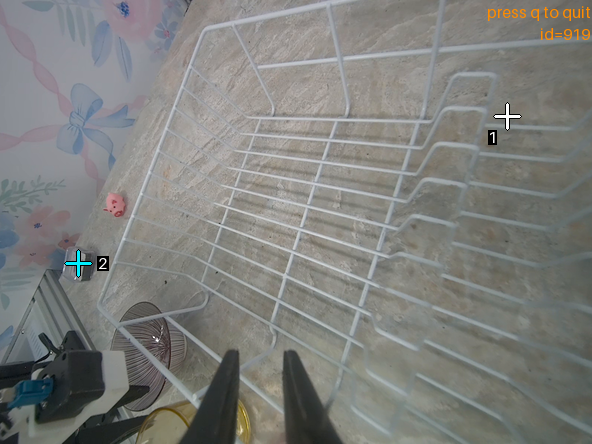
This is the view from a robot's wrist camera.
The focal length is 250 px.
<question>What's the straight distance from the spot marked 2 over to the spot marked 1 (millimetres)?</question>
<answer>660</answer>
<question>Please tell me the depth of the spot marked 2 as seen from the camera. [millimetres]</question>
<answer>431</answer>
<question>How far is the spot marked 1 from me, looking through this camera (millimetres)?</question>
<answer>257</answer>
